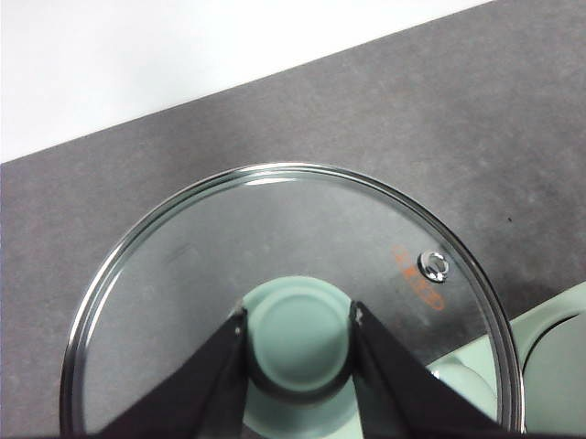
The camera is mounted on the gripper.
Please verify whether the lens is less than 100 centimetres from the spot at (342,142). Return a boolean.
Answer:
true
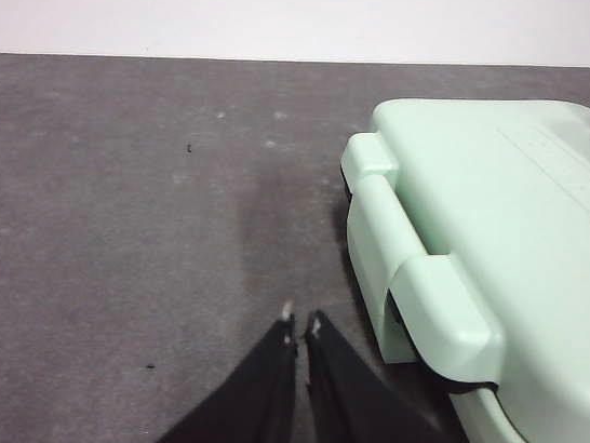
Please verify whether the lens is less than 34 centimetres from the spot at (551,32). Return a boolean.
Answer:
false
